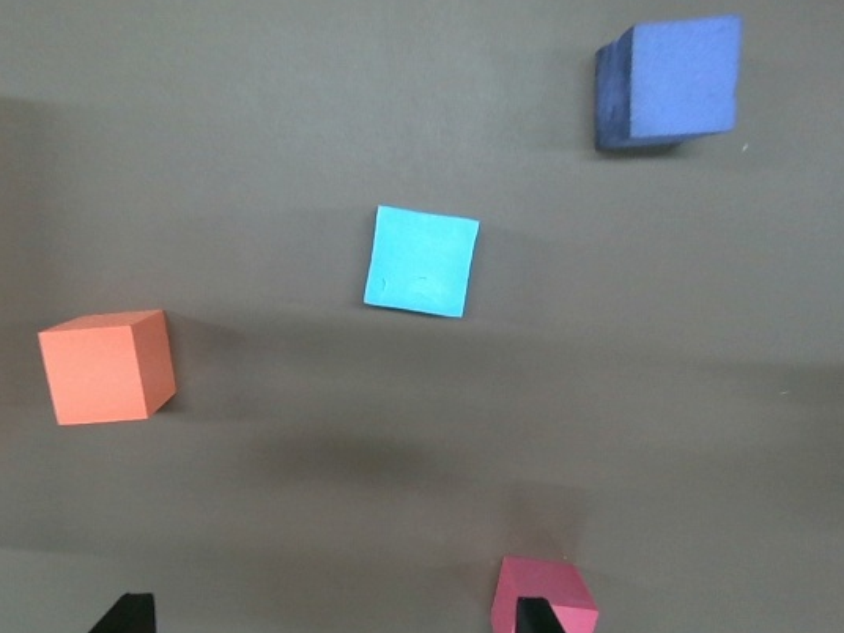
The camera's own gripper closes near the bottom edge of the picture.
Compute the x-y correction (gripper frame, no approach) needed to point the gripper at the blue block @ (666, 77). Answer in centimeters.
right by 17.1 centimeters and up by 21.4 centimeters
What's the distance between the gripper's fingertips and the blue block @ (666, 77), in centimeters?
about 33.5 centimeters
